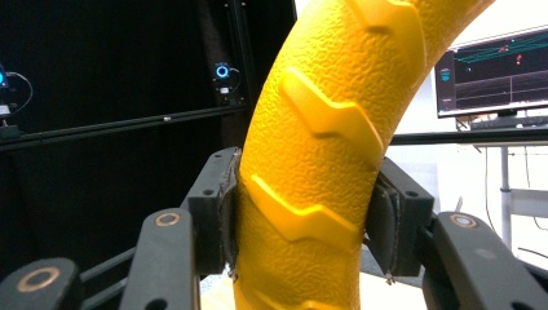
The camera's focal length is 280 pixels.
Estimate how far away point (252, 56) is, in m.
1.54
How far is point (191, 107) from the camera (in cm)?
140.6
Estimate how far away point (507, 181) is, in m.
1.41
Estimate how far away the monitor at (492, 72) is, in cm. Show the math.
True size ≈ 31.4 cm
Edge pixels: (489, 41), (496, 109)
Apparent size = √((496 - 489)² + (109 - 41)²) = 68 px
Distance = focal length · true size / apparent size = 280 · 31.4 / 68 = 129.3 cm
